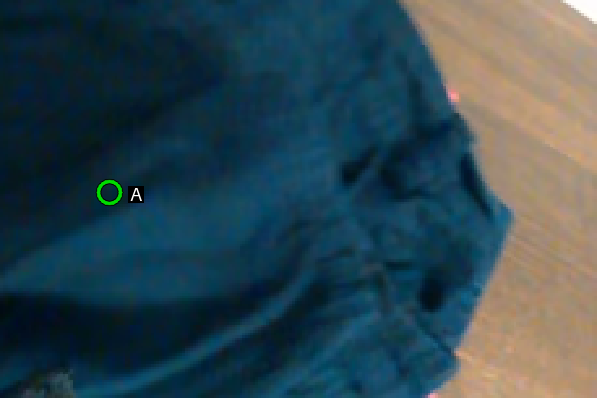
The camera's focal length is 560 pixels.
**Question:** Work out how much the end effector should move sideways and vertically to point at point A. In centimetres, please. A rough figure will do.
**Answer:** 7 left, then 0 up

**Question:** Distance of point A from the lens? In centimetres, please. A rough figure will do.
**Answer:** 16

